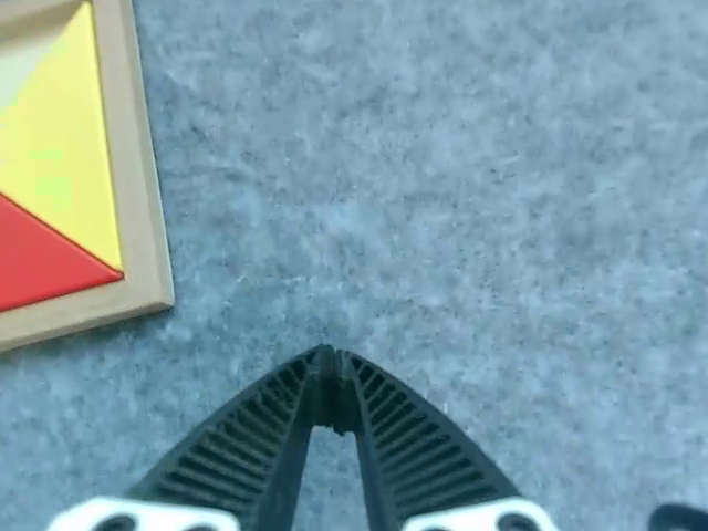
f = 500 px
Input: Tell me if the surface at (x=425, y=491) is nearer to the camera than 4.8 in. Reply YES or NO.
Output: YES
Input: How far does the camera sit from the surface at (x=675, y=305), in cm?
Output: ~13.4 cm
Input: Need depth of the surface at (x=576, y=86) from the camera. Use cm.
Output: ~15.0 cm
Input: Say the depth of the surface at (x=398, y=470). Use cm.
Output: ~8.8 cm
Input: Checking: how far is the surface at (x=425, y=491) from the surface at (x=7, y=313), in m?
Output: ~0.135 m
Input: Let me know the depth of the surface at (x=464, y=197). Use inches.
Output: ~5.8 in
